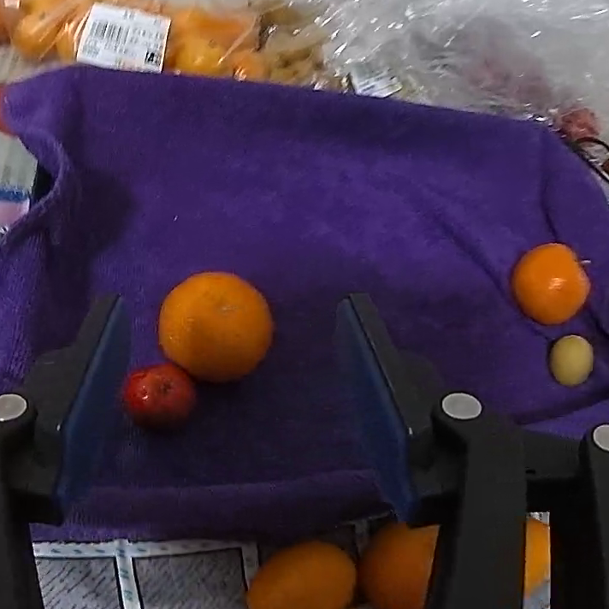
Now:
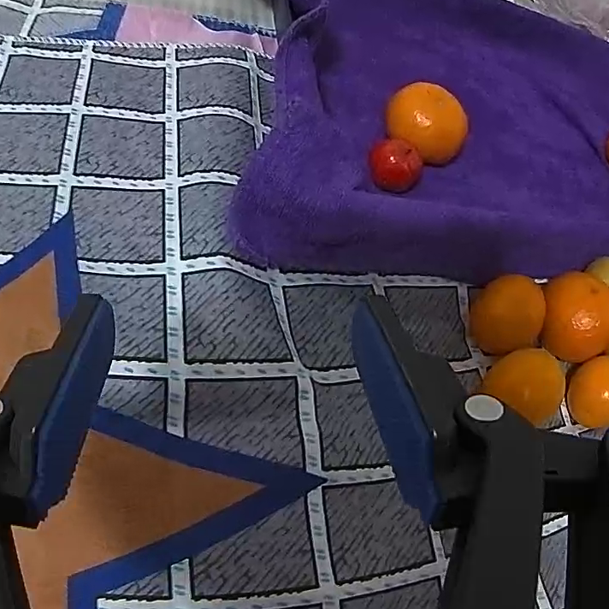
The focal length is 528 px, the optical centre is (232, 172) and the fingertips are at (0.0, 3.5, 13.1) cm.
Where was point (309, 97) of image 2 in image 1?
[25, 328]
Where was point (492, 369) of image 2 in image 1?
out of view
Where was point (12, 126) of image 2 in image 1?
out of view
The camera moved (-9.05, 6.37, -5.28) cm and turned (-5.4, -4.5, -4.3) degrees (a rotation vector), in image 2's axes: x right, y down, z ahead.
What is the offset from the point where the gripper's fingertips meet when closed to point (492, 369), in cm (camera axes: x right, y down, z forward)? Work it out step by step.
Same point in image 1: out of view, so can't triangulate
Estimated depth ≈ 17.1 cm
Right of the camera ≈ 9.7 cm
Down from the camera ≈ 7.4 cm
Offset = (right, down, depth) − fingertips = (9.7, 7.4, 17.1) − (0.0, 3.5, 13.1) = (9.7, 3.9, 4.0) cm
Between the fingers? no
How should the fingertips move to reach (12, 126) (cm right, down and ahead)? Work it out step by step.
Same point in image 1: out of view, so can't triangulate
Estimated depth ≈ 21.5 cm
Right of the camera ≈ -9.6 cm
Down from the camera ≈ -2.0 cm
Offset = (right, down, depth) − fingertips = (-9.6, -2.0, 21.5) − (0.0, 3.5, 13.1) = (-9.6, -5.5, 8.4) cm
Between the fingers? no
